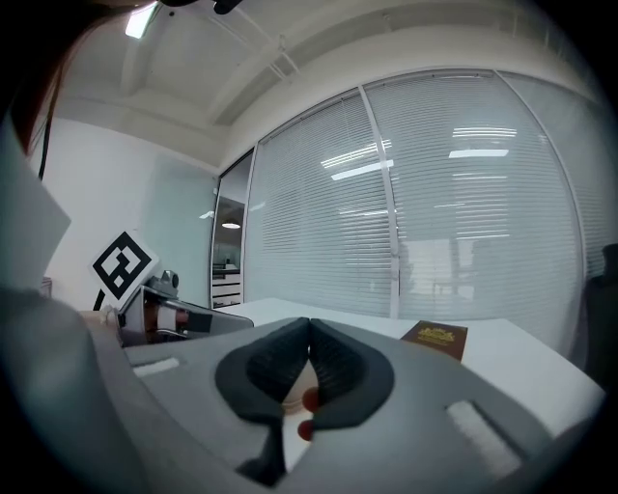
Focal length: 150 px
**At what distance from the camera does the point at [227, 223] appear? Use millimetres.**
1971

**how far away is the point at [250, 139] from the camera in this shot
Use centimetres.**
142.4

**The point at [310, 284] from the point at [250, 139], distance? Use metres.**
1.750

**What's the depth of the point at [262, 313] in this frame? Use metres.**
0.629

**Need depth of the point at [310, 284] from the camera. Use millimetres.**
805

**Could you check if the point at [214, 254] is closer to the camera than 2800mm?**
Yes.

